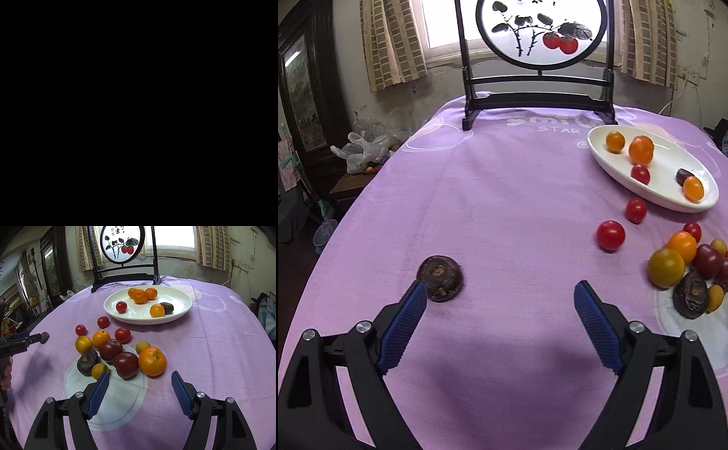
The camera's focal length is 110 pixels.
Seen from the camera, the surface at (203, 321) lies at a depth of 248 mm.
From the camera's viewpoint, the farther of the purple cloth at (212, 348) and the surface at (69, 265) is the surface at (69, 265).
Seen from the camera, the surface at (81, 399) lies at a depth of 66 mm.
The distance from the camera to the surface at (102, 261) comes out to 995 mm.
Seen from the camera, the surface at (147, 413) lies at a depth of 121 mm.
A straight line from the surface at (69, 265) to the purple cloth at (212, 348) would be 1878 mm long.
